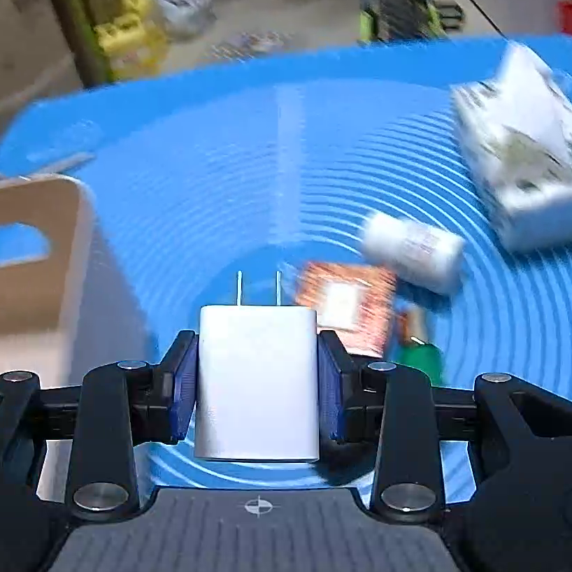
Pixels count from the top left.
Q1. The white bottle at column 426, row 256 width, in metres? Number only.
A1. 0.035

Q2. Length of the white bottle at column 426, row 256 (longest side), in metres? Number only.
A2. 0.064

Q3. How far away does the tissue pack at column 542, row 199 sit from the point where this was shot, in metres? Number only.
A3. 0.283

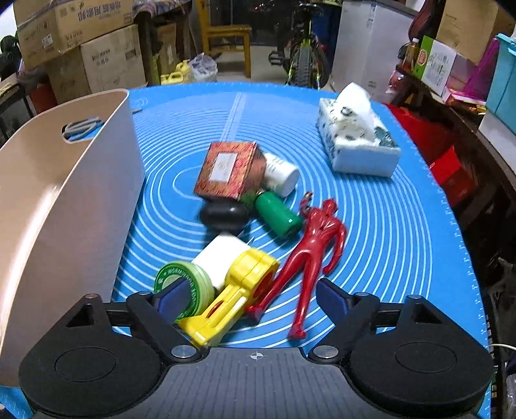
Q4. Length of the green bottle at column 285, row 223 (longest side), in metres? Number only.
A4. 0.052

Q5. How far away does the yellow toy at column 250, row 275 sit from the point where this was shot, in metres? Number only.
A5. 0.165

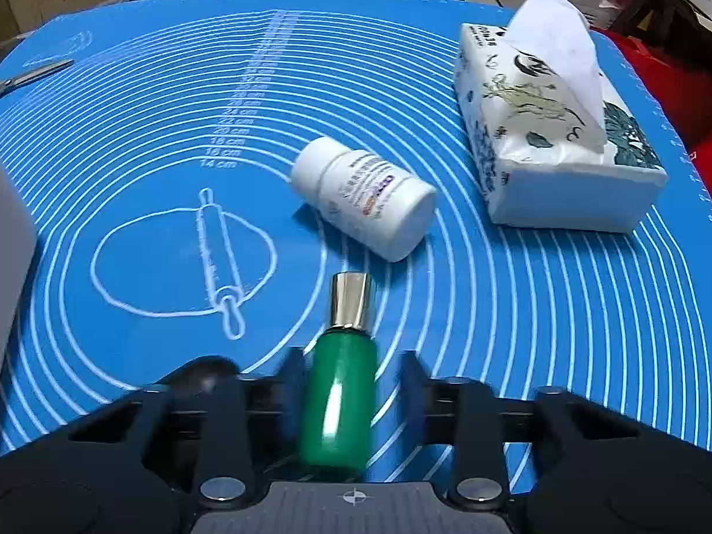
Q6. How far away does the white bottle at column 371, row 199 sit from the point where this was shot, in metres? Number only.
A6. 0.172

